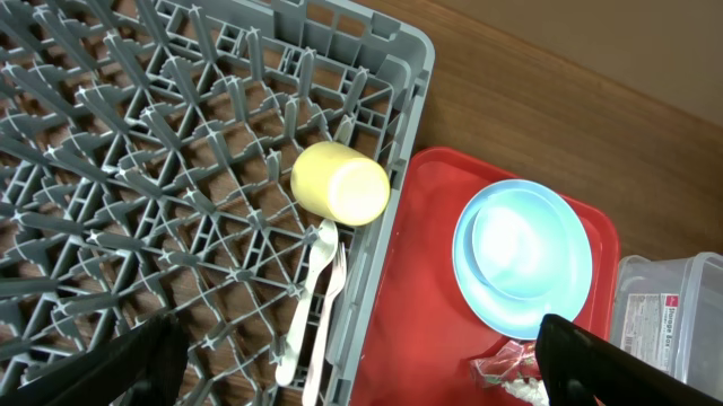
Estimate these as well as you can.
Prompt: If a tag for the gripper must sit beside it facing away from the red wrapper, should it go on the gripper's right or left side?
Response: Left

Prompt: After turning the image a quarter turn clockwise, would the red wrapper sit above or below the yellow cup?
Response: Below

